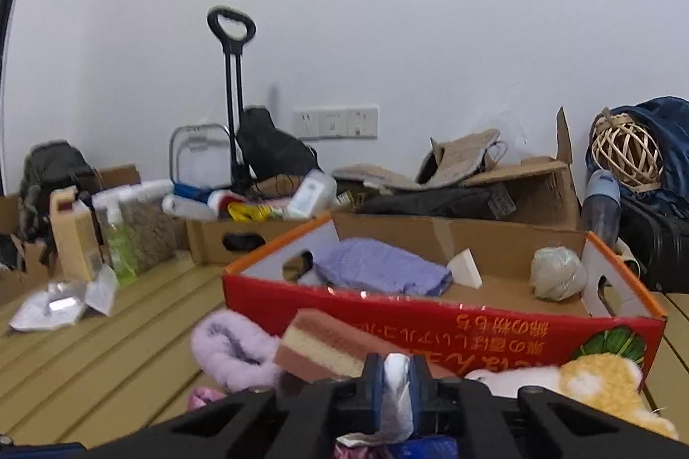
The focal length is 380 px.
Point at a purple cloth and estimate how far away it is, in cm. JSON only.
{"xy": [361, 264], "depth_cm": 39.8}
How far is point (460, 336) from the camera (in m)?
0.234
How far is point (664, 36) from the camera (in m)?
0.686
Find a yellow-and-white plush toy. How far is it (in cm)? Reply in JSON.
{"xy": [605, 382], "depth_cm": 16.9}
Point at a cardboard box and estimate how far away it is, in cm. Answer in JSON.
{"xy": [496, 325], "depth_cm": 22.5}
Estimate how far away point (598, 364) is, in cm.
18.3
